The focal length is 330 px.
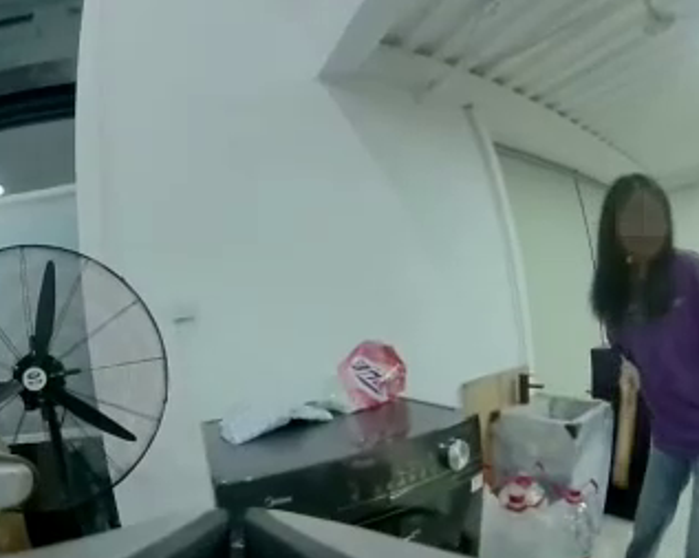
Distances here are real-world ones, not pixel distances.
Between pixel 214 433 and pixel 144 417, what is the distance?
0.27 meters

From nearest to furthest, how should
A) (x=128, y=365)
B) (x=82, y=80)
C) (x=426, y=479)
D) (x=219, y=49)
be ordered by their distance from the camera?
1. (x=426, y=479)
2. (x=128, y=365)
3. (x=82, y=80)
4. (x=219, y=49)

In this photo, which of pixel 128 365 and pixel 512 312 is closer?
pixel 128 365

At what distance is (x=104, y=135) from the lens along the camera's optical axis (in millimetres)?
1135

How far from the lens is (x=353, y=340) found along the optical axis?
1.52 m

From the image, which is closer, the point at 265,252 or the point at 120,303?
the point at 120,303

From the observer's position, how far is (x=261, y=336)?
1.30 meters

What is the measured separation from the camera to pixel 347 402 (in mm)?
890

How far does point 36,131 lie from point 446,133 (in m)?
2.45

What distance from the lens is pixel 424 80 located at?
7.018 ft

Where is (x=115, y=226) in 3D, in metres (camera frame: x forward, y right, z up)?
(1.088, -0.878, 0.246)

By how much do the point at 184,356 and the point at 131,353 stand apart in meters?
0.29

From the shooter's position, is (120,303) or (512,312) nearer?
(120,303)

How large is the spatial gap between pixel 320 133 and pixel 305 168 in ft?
0.79

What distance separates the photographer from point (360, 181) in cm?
172.6

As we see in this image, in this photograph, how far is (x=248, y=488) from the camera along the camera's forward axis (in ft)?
1.55

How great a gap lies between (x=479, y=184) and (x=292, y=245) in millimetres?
1415

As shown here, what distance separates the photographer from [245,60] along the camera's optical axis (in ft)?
5.14

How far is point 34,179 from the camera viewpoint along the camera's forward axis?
1261 mm

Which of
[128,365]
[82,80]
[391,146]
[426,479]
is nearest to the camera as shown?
[426,479]

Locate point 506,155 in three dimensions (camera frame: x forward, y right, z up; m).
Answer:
(2.847, 1.320, 1.025)

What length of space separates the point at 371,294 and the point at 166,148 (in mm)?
1122

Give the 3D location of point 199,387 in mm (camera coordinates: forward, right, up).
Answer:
(1129, -557, -408)
